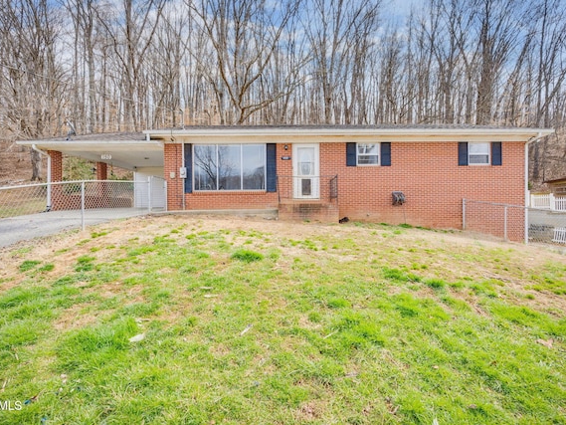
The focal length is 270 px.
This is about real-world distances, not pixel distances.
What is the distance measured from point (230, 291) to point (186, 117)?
20.8 m

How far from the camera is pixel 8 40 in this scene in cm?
1645

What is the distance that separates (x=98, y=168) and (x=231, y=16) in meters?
11.5

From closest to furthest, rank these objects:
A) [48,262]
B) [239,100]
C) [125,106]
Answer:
[48,262] < [239,100] < [125,106]

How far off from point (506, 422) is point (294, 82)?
19.7 m

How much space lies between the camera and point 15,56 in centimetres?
1664

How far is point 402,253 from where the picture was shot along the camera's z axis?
189 inches

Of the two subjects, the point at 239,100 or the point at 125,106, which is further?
the point at 125,106

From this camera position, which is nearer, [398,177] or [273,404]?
[273,404]

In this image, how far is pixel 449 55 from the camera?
19923 mm

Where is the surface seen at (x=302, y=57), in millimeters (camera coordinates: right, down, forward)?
(1425, -10913, 18979)

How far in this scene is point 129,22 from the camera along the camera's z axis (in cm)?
1833

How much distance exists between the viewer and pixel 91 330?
7.77 feet

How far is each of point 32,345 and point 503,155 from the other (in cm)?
1223

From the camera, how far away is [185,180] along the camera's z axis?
369 inches

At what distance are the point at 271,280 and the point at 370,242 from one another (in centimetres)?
289

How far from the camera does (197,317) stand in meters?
2.63

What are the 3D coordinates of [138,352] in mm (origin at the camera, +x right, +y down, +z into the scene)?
(-1121, 1094, 2126)

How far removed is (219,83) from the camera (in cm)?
1927

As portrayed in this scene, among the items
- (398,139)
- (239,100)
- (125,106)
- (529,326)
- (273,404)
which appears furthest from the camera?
(125,106)

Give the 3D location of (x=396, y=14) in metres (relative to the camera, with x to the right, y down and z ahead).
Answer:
(8.71, -15.16, 20.54)

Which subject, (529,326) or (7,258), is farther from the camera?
(7,258)

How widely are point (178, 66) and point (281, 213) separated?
58.0 ft
